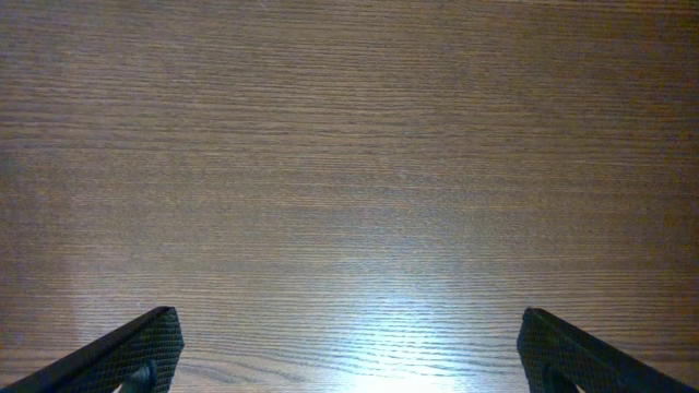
Q: Camera distance of the spot at pixel 379,151 (centimetres)?
A: It's roughly 24.6 centimetres from the lens.
Q: Calculate the distance from the spot at pixel 504,185 to the spot at pixel 379,151. (in centimetres)
A: 9.4 centimetres
Q: I want to know how far the spot at pixel 331,40 is from the camera. (in centimetres)
A: It's about 23.4 centimetres away.
Q: If I'm looking through this camera, how far away is the spot at pixel 504,185 (centimetres)?
A: I'd say 25.5 centimetres.
Q: Estimate the camera's range to the spot at pixel 511,106. (in centimetres)
A: Roughly 24.7 centimetres.
Q: Need depth of the spot at pixel 187,116 from the camera. (in centimetres)
A: Roughly 23.4 centimetres from the viewpoint.
Q: What's the distance between the spot at pixel 331,40 and the spot at pixel 241,338 (centimetres)?
A: Estimated: 21.9 centimetres.
